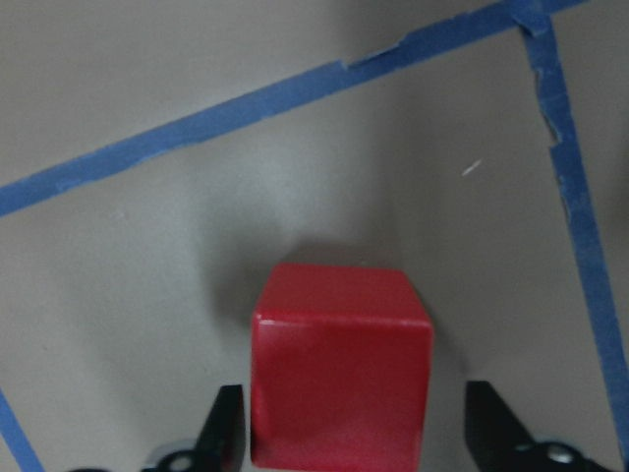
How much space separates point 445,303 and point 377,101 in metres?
0.078

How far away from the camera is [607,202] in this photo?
0.162 m

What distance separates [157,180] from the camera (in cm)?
16.5

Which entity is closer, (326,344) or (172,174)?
(326,344)

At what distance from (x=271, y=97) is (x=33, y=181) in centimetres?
9.2

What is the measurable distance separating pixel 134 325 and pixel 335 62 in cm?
12.4

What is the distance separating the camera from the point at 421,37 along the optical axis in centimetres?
15.1

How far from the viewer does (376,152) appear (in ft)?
0.526

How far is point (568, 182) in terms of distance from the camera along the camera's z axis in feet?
0.527

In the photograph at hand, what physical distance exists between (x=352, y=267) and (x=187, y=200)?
0.214 feet

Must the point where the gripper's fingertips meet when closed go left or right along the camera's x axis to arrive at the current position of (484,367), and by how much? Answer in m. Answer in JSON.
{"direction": "right", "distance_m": 0.053}

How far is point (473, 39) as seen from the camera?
15.1 cm

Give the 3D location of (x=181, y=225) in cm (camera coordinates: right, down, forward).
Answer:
(-5.0, -0.4, 16.8)

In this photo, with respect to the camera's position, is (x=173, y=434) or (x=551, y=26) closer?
(x=551, y=26)

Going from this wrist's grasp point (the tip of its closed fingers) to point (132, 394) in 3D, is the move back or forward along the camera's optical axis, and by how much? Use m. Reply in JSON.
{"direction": "forward", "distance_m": 0.024}

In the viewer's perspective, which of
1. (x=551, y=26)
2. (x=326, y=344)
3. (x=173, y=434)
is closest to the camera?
(x=326, y=344)

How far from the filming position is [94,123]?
0.161 meters

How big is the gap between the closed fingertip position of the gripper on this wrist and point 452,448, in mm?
58

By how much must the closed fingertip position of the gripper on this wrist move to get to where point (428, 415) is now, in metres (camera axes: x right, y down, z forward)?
(0.032, 0.014, 0.023)

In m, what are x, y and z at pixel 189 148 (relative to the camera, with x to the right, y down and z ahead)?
(-0.045, -0.032, 0.162)

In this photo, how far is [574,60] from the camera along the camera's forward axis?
0.497 ft

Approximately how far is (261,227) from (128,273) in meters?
0.054

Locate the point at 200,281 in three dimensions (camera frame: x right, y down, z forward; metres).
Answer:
(-0.044, 0.017, 0.173)

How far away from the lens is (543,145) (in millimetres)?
158

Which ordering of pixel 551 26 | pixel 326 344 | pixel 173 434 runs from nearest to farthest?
pixel 326 344 < pixel 551 26 < pixel 173 434

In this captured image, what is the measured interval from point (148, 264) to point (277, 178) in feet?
0.193

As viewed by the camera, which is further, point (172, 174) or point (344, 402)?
point (172, 174)
